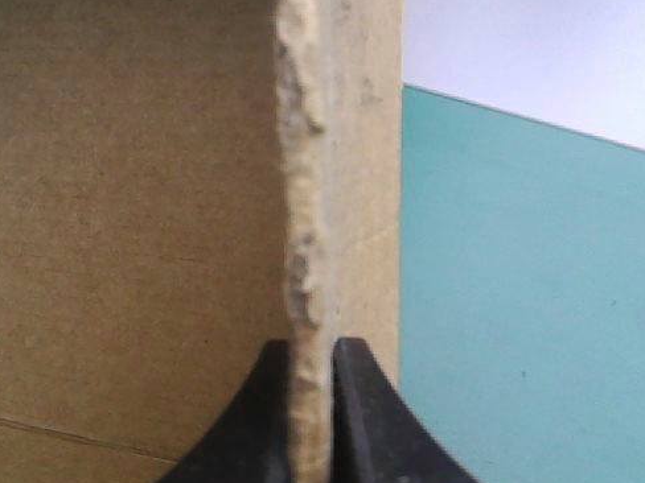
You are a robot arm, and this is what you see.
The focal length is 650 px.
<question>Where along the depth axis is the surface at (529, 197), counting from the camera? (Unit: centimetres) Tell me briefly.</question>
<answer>The surface at (529, 197) sits about 52.9 centimetres away.</answer>
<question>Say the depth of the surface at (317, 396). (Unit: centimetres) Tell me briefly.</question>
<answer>It's roughly 10.1 centimetres from the lens.</answer>
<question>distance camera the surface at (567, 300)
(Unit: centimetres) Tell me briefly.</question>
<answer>It's about 49.1 centimetres away.</answer>
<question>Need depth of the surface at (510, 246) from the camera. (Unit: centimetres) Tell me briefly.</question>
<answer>The depth is 51.3 centimetres.</answer>
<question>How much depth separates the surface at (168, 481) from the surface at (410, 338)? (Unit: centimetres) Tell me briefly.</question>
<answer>That's about 41.3 centimetres.</answer>
